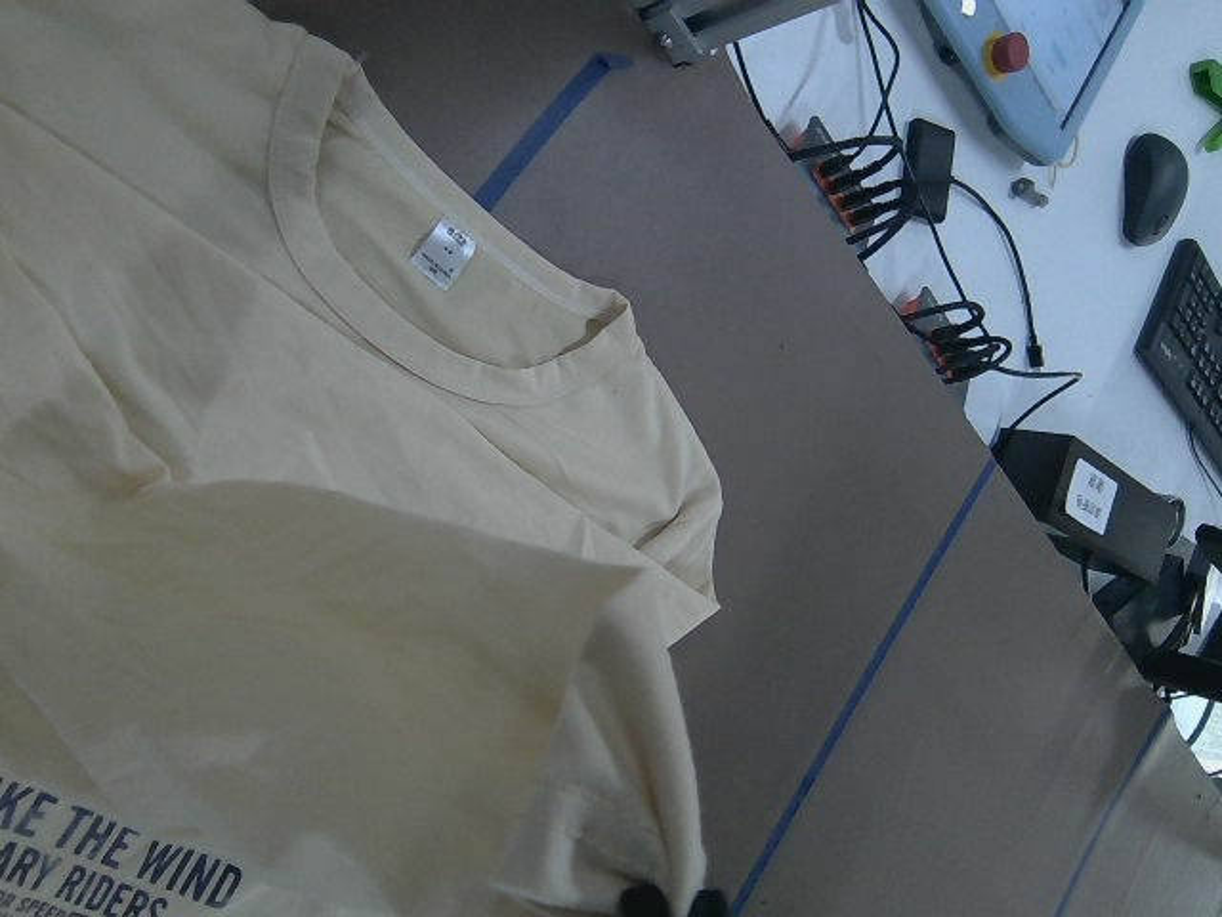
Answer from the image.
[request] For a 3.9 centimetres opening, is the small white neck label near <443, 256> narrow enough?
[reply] yes
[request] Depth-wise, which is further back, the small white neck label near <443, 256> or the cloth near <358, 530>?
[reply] small white neck label
